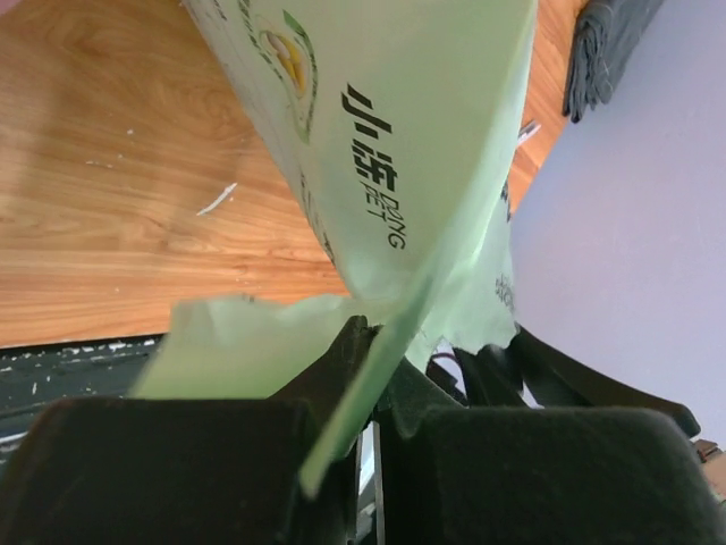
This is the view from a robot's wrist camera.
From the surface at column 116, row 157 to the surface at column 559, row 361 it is 255 mm.
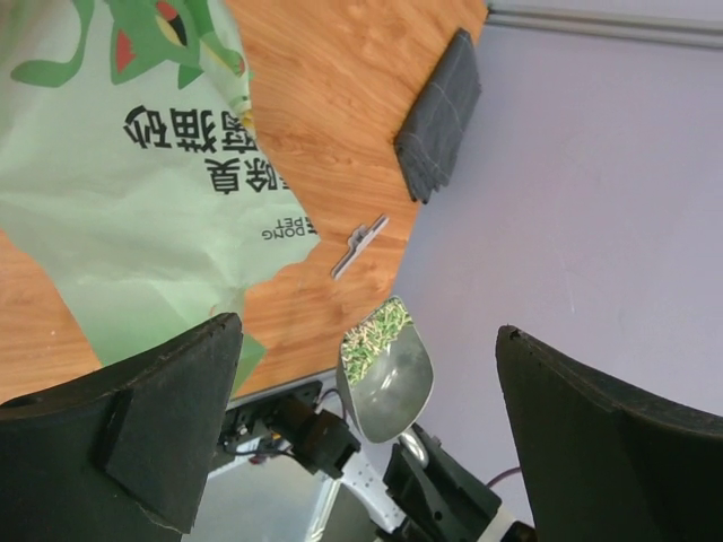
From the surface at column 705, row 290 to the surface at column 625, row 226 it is 153 mm.
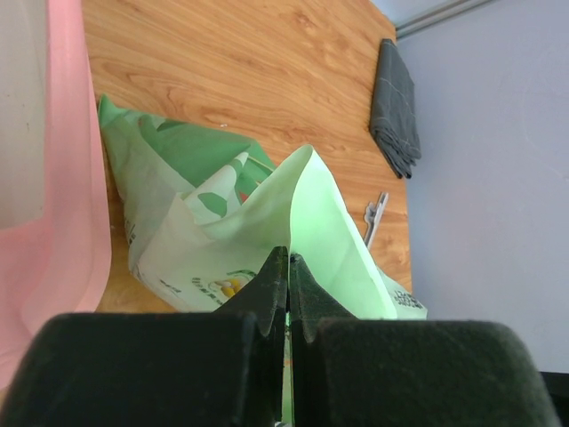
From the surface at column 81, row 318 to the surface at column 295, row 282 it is 76 mm.
